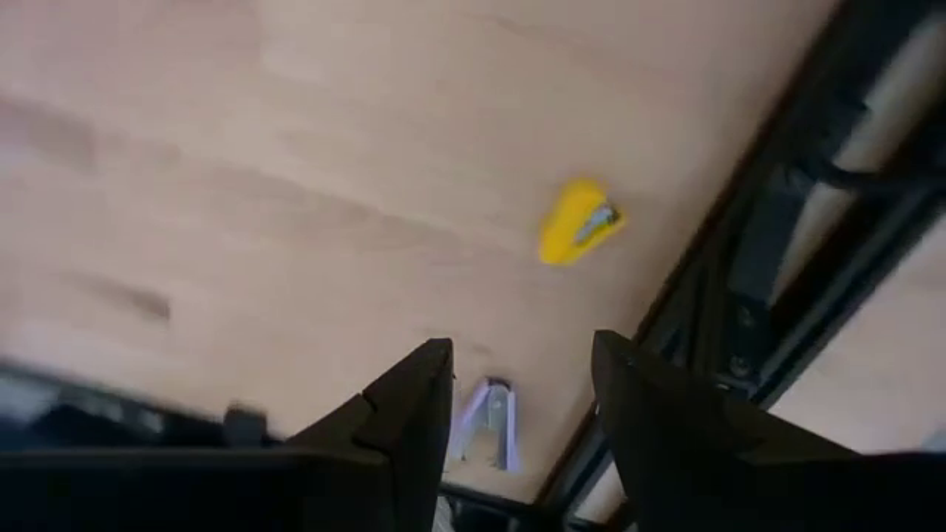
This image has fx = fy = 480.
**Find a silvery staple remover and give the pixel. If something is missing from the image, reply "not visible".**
[492, 421]

